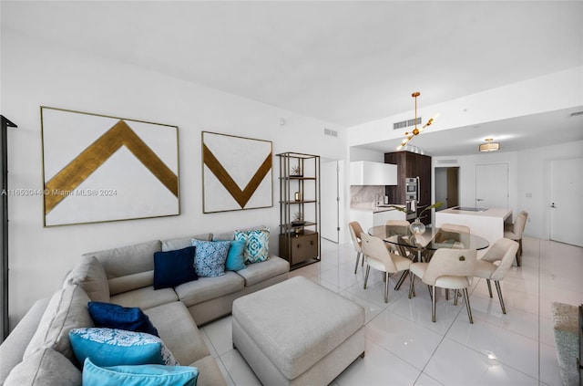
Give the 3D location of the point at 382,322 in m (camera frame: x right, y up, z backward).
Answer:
(0.99, -1.42, -2.34)

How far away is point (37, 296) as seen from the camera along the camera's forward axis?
2.15 meters

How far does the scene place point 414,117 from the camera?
4.11m

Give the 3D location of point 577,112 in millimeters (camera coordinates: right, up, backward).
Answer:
(3929, 1103, -2928)

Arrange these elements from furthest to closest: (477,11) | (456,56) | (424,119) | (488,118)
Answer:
1. (424,119)
2. (488,118)
3. (456,56)
4. (477,11)

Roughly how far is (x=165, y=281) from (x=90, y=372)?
158cm

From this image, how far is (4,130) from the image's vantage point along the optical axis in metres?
1.98

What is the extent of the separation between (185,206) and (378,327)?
2821mm

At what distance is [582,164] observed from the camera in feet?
15.4

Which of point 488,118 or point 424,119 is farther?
point 424,119

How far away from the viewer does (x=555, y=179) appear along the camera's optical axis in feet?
17.0

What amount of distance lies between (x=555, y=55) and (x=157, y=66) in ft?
15.3

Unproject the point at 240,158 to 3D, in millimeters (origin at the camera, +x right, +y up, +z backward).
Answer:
(-832, 560, -3441)

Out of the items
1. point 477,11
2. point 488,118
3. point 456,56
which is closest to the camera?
point 477,11

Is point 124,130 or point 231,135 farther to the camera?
point 231,135

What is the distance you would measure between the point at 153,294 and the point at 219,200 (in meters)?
1.46

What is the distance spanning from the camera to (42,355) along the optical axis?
0.85 m

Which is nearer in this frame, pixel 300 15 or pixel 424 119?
pixel 300 15

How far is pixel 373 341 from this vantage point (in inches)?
81.3

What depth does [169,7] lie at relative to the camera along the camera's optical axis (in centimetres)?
180

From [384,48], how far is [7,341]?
3.73 m

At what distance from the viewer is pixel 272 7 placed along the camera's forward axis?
1799 mm

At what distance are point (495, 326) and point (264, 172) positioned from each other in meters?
3.49
